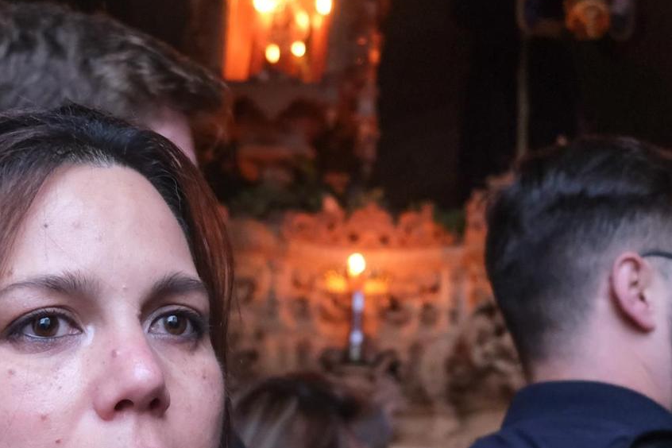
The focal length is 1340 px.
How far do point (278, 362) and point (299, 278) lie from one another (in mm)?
396

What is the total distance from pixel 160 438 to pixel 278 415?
1.52 metres

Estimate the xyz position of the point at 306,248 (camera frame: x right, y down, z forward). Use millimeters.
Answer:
(-125, 102, 5675)

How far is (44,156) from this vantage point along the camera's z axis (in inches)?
49.7

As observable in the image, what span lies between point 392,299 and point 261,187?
37.4 inches

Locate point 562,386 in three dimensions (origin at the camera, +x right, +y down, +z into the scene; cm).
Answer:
(32, 23, 188)

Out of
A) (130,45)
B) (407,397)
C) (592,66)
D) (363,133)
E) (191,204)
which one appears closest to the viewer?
(191,204)

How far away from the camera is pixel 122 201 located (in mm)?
1253

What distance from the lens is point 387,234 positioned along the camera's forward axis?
223 inches

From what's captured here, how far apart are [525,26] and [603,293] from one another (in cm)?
583

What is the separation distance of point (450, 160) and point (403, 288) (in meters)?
4.85

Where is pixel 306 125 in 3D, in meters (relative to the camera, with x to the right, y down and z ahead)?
(-0.14, -0.47, 6.39)

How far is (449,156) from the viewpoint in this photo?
407 inches

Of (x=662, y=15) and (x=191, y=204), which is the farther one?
(x=662, y=15)

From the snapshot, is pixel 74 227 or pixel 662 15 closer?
pixel 74 227

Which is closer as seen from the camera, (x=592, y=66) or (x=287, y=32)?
(x=287, y=32)

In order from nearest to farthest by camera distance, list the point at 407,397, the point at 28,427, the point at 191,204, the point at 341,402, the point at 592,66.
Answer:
the point at 28,427, the point at 191,204, the point at 341,402, the point at 407,397, the point at 592,66

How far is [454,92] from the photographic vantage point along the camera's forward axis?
34.9 feet

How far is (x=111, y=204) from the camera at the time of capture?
1.24m

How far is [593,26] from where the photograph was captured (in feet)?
24.5

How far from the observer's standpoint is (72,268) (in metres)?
1.18

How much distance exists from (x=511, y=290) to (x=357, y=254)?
11.5 ft

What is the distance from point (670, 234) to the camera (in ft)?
6.68
